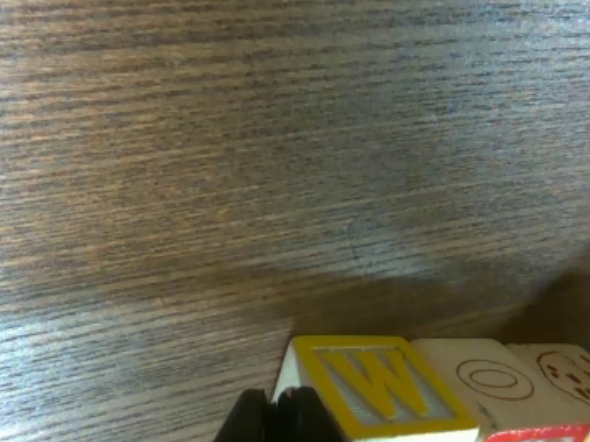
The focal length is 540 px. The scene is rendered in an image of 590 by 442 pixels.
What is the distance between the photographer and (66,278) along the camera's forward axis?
3.61 inches

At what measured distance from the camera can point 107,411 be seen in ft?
0.348

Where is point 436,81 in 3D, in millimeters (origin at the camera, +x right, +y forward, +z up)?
(26, 100, 26)

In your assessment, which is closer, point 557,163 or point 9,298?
point 9,298

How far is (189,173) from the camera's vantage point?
9.1cm

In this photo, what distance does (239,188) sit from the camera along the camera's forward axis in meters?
0.095

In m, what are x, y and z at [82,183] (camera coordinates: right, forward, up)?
(-0.034, 0.086, 0.006)

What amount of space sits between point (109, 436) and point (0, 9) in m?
0.082

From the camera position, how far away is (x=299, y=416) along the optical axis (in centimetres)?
8.0

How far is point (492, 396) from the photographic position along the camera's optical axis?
0.368 ft

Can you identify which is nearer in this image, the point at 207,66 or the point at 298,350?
the point at 207,66

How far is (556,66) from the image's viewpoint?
108 mm

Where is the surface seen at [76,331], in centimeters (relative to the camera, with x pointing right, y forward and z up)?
(-4.0, 9.6, -2.0)

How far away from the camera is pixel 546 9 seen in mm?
101

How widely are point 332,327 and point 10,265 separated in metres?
0.065

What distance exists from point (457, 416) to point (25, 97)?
0.093 m

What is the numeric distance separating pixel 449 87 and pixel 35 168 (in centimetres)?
7.4

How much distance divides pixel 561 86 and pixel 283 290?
0.070 metres

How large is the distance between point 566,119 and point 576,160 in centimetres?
1.1

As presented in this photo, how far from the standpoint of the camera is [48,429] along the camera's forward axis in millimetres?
103
